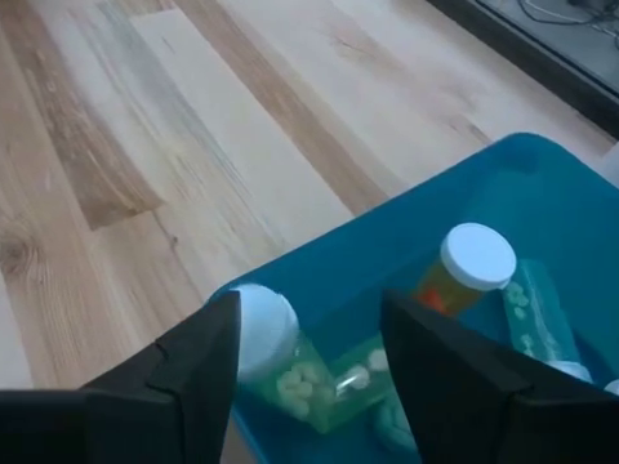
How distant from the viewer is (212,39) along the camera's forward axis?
32.3 centimetres

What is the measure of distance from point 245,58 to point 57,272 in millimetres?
208

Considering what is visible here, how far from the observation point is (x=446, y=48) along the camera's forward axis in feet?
1.22

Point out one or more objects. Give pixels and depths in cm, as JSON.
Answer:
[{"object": "white-capped bottle", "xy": [267, 330], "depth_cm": 11.5}]

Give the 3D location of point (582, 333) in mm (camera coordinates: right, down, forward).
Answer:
(139, 52, 225)

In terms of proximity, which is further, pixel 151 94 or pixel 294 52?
pixel 294 52

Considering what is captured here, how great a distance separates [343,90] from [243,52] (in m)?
0.08

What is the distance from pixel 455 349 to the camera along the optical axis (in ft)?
0.24

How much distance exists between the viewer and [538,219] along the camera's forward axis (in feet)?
0.73

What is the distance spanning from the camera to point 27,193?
21.3 centimetres

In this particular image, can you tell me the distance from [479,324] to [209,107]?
208 mm

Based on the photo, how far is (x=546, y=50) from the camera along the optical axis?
0.35 m

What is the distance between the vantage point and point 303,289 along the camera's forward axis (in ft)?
0.54

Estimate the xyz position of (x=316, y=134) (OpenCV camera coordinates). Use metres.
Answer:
(0.004, -0.064, 0.278)

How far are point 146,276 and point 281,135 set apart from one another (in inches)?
5.02

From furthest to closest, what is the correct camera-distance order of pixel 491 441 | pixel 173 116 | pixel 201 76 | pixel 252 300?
pixel 201 76
pixel 173 116
pixel 252 300
pixel 491 441

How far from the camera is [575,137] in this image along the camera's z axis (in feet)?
1.07

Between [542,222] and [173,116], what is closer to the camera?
[542,222]
